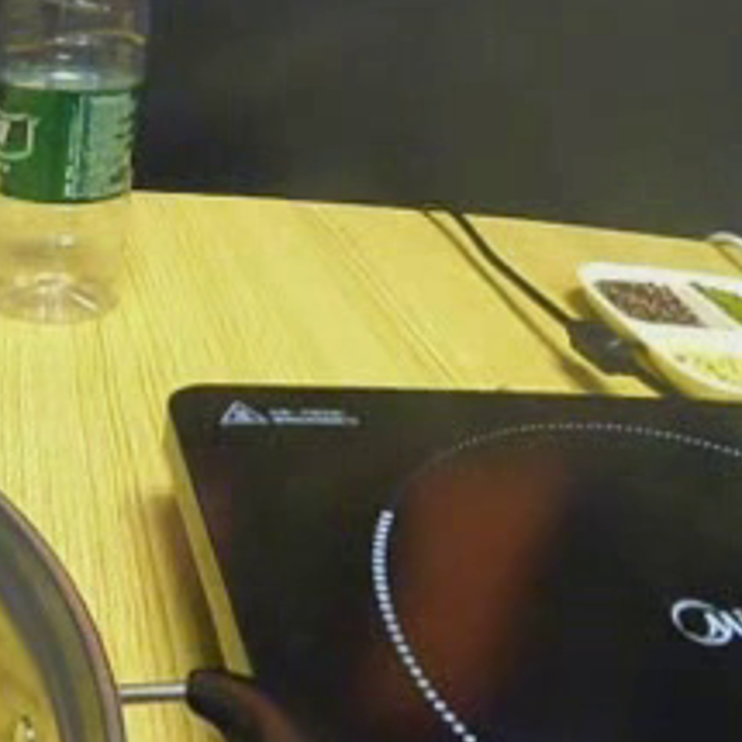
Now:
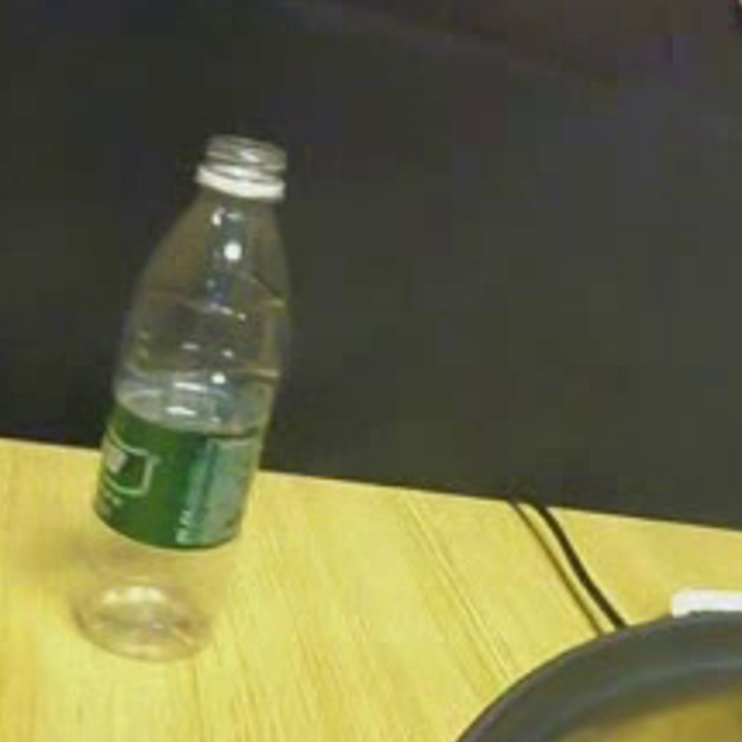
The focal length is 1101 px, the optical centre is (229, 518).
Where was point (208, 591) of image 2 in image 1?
[114, 271]
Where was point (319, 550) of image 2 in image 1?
[224, 243]
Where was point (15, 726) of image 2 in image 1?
out of view
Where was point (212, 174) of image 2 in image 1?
out of view
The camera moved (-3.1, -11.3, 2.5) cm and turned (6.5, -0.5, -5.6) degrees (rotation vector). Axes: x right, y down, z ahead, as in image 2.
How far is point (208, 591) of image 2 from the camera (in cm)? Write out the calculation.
Same point in image 1: (114, 271)
Lens distortion: too large to triangulate
Depth by eye ≈ 45.4 cm
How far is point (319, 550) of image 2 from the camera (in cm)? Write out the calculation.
Same point in image 1: (224, 243)
Lens distortion: too large to triangulate
Depth by eye ≈ 56.7 cm
